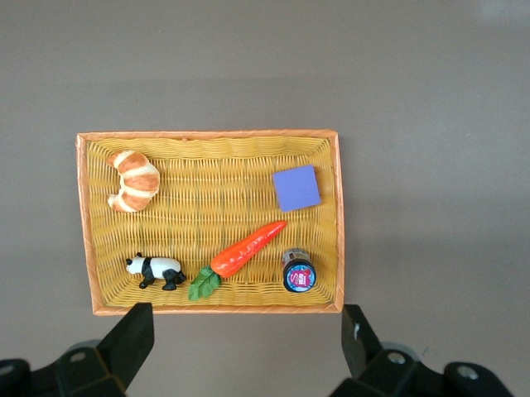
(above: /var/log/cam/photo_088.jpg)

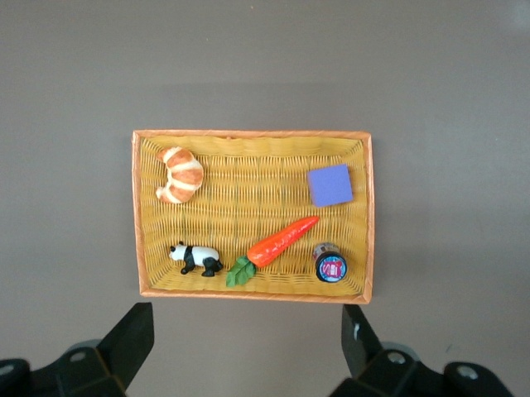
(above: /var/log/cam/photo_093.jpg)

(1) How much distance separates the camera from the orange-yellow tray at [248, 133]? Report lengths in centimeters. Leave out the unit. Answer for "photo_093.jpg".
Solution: 52.3
